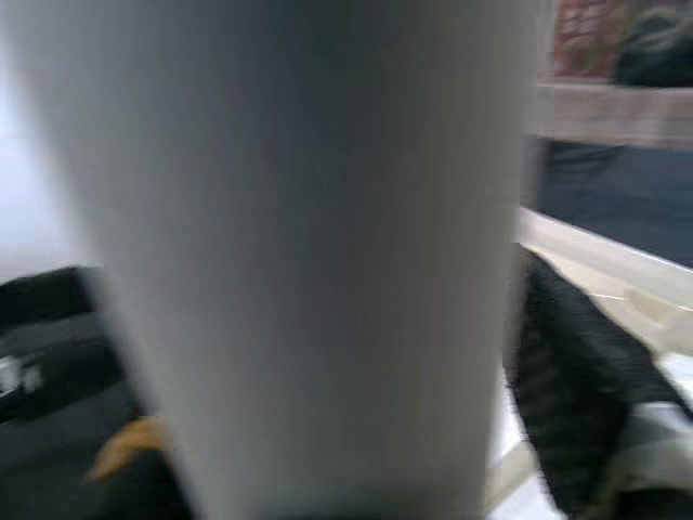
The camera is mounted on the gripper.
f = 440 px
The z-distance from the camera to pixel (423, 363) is 74 millimeters.
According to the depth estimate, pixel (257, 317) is 75 millimeters from the camera.
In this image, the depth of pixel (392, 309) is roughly 72 millimeters.
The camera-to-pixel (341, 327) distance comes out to 73 millimeters.
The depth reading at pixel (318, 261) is 71 millimeters.
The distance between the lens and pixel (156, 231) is 78 millimeters.
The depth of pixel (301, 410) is 78 millimeters.
